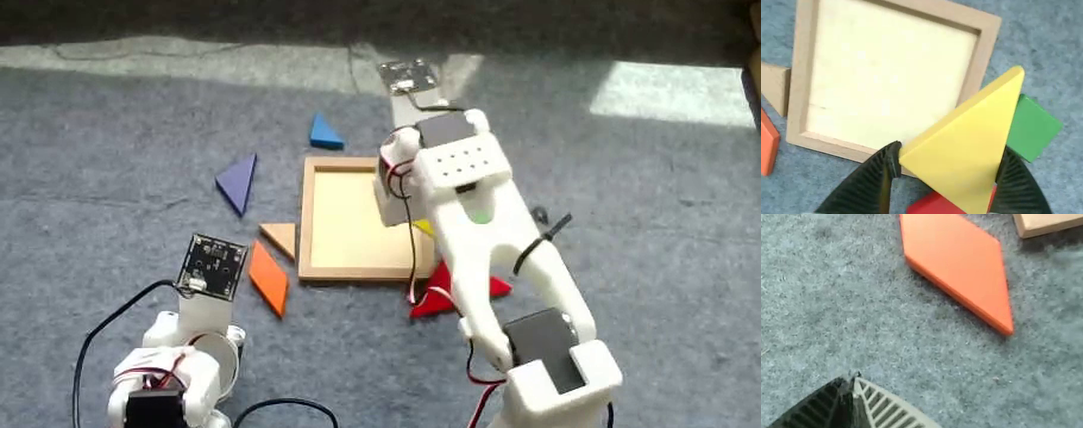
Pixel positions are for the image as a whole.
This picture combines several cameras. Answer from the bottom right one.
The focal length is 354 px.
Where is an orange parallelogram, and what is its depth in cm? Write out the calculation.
Pixel: (956, 252)
Endpoints: (932, 283), (975, 225)
Apparent size = √((975 - 932)² + (283 - 225)²) = 72 px
Physical size ≈ 2.6 cm
Depth = focal length × physical size / apparent size = 354 × 2.6 / 72 = 12.8 cm
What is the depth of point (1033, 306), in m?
0.133
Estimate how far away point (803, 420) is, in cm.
10.6
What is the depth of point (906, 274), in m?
0.142
